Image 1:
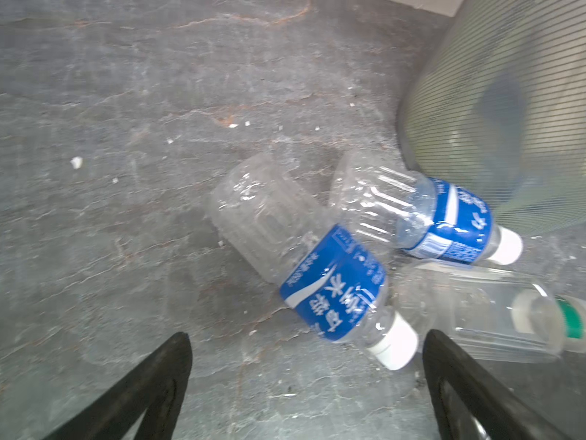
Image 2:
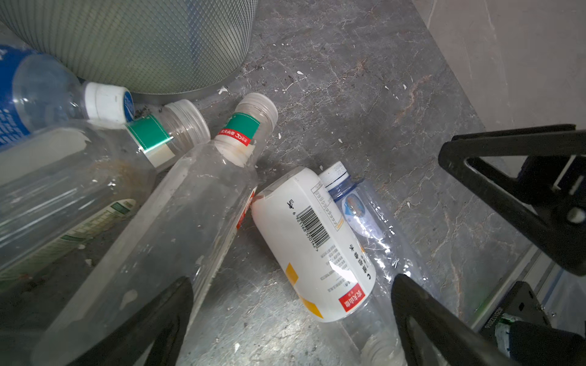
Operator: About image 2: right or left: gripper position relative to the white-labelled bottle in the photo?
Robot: right
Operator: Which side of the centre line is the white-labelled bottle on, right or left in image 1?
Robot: right
